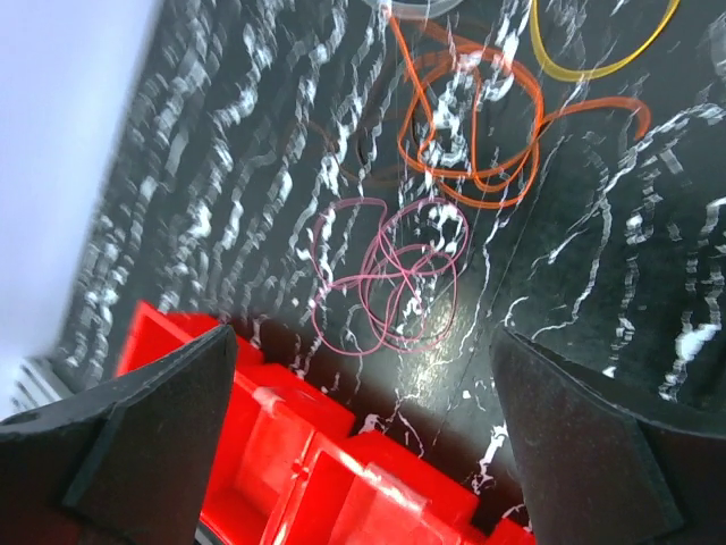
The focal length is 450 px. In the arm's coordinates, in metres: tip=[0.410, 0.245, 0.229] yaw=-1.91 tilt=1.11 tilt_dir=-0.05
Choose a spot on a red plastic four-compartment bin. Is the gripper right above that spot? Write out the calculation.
Red plastic four-compartment bin: pixel (293, 481)
Where the gripper would land: (508, 341)
Gap right in the picture ≈ -0.145 m
Gap up in the picture ≈ -0.101 m
Picture right, in the arm's axes = (cos(yaw), sin(yaw)) = (cos(-1.91), sin(-1.91)) = (-0.333, -0.943)
Picture up, in the arm's axes = (-sin(yaw), cos(yaw)) = (0.943, -0.333)
Move = gap right * picture right + gap up * picture up = -0.145 * (-0.333, -0.943) + (-0.101) * (0.943, -0.333) = (-0.047, 0.170) m
Goal = tip + move = (0.410, 0.245) + (-0.047, 0.170) = (0.363, 0.415) m
Length of the move = sqrt((-0.047)^2 + 0.170^2) = 0.176 m
Lined up (within 0.02 m)? 0.176 >= 0.02, so no
